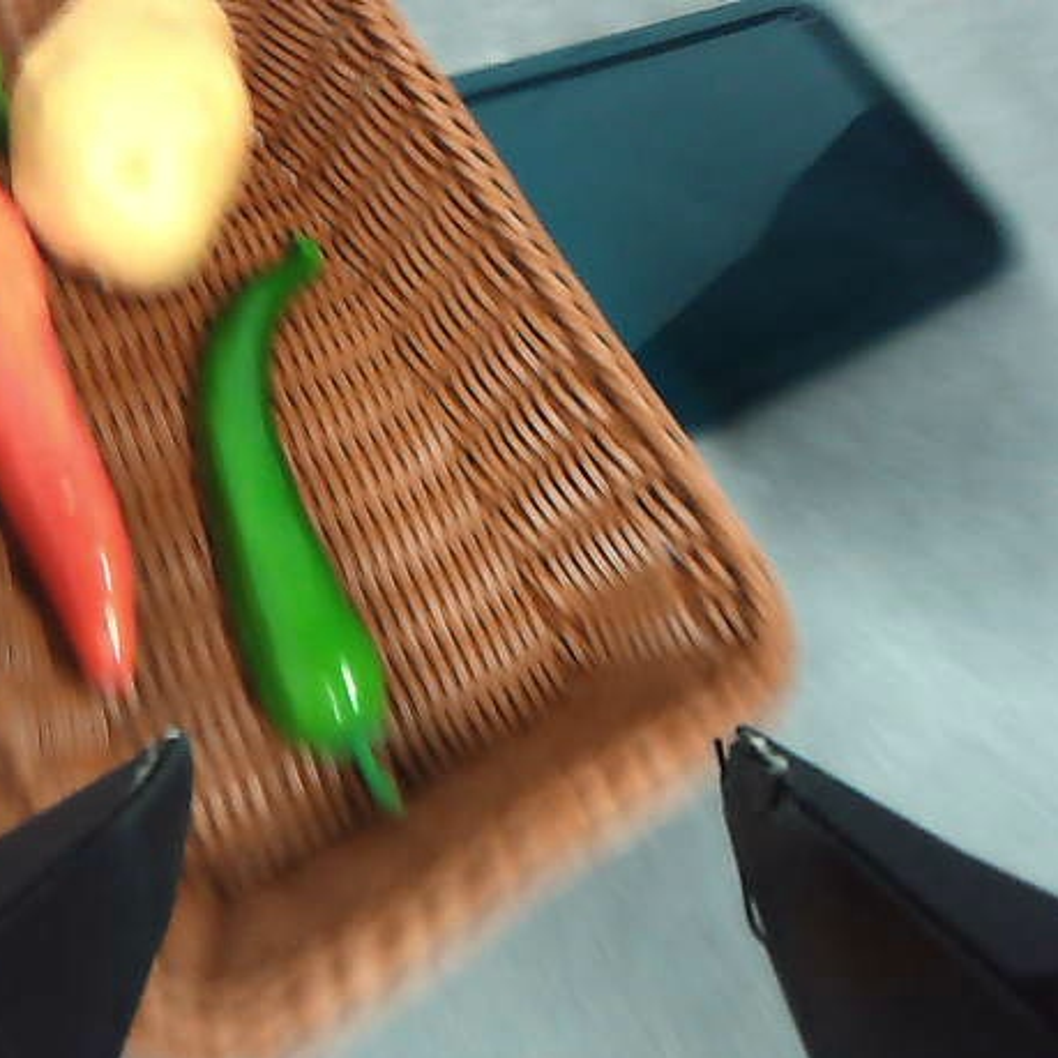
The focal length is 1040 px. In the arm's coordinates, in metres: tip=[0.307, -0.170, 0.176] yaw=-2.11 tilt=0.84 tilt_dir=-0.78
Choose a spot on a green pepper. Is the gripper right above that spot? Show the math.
Green pepper: pixel (280, 542)
Where the gripper would land: (331, 896)
Offset right in the picture: about -0.018 m
Offset up in the picture: about 0.088 m
Picture right, in the arm's axes = (cos(yaw), sin(yaw)) = (cos(-2.11), sin(-2.11)) = (-0.513, -0.858)
Picture up, in the arm's axes = (-sin(yaw), cos(yaw)) = (0.858, -0.513)
Move = offset right * picture right + offset up * picture up = -0.018 * (-0.513, -0.858) + 0.088 * (0.858, -0.513) = (0.085, -0.030) m
Goal = tip + move = (0.307, -0.170) + (0.085, -0.030) = (0.392, -0.200) m
Length of the move = sqrt(0.085^2 + (-0.030)^2) = 0.090 m
Lined up (within 0.02 m)? 0.090 >= 0.02, so no
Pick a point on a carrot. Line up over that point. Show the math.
Carrot: pixel (10, 393)
Where the gripper would land: (331, 896)
Offset right in the picture: about -0.087 m
Offset up in the picture: about 0.119 m
Picture right, in the arm's axes = (cos(yaw), sin(yaw)) = (cos(-2.11), sin(-2.11)) = (-0.513, -0.858)
Picture up, in the arm's axes = (-sin(yaw), cos(yaw)) = (0.858, -0.513)
Move = offset right * picture right + offset up * picture up = -0.087 * (-0.513, -0.858) + 0.119 * (0.858, -0.513) = (0.147, 0.014) m
Goal = tip + move = (0.307, -0.170) + (0.147, 0.014) = (0.454, -0.156) m
Length of the move = sqrt(0.147^2 + 0.014^2) = 0.148 m
Lined up before moving (within 0.02 m)? 0.148 >= 0.02, so no
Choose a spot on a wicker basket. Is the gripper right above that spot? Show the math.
Wicker basket: pixel (607, 600)
Where the gripper would land: (331, 896)
Offset right in the picture: about 0.078 m
Offset up in the picture: about 0.088 m
Picture right, in the arm's axes = (cos(yaw), sin(yaw)) = (cos(-2.11), sin(-2.11)) = (-0.513, -0.858)
Picture up, in the arm's axes = (-sin(yaw), cos(yaw)) = (0.858, -0.513)
Move = offset right * picture right + offset up * picture up = 0.078 * (-0.513, -0.858) + 0.088 * (0.858, -0.513) = (0.035, -0.112) m
Goal = tip + move = (0.307, -0.170) + (0.035, -0.112) = (0.342, -0.282) m
Length of the move = sqrt(0.035^2 + (-0.112)^2) = 0.117 m
Lined up (within 0.02 m)? 0.117 >= 0.02, so no
